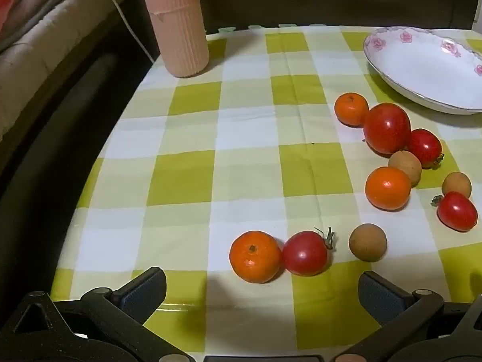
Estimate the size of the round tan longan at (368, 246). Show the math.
Physical size ≈ 2.5 cm
Edge pixels: (368, 223), (368, 262)
Size in the image = 262 - 223 = 39 px
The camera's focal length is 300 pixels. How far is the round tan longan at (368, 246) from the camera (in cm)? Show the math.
Depth = focal length * physical size / size in the image = 300 * 2.5 / 39 = 19.2 cm
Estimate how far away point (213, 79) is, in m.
0.325
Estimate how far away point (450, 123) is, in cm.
26.5
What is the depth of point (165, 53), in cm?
30.1
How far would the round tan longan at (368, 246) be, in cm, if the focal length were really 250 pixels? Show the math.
Depth = focal length * physical size / size in the image = 250 * 2.5 / 39 = 16.0 cm
